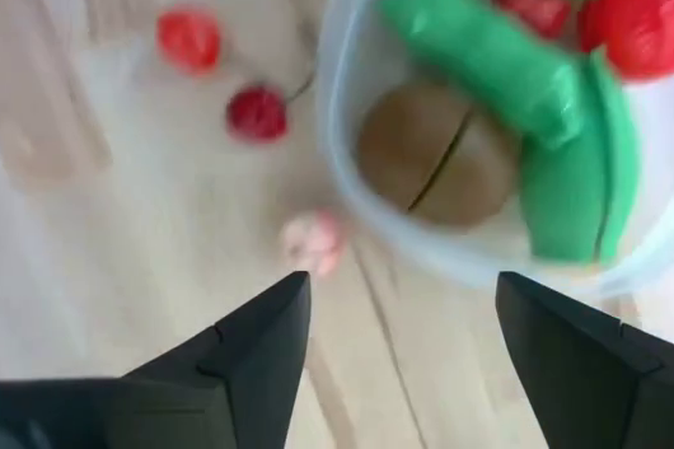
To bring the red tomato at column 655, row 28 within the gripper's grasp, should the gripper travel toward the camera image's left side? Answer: no
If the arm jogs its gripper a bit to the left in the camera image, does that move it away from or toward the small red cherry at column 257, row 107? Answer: toward
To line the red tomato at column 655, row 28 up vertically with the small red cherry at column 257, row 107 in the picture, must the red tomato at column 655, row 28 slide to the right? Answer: no
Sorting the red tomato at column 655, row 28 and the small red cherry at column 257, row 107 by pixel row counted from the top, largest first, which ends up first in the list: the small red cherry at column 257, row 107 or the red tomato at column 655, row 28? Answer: the small red cherry
